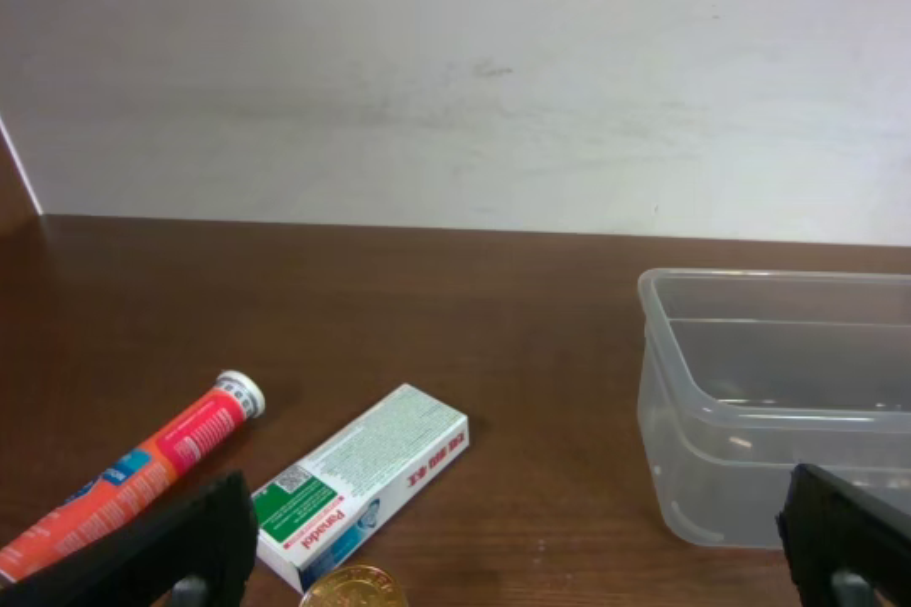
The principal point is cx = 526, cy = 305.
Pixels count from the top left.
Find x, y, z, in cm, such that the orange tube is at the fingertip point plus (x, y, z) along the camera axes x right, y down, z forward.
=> [-20.2, 6.2, 17.4]
